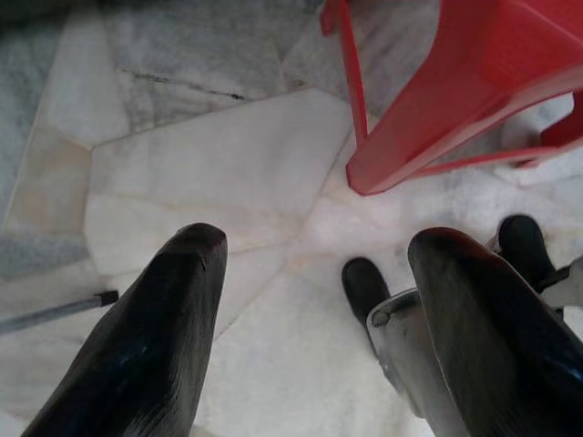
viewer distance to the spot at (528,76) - 0.21 metres
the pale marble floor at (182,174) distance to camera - 0.66 metres
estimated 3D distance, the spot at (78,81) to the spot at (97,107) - 0.06 metres
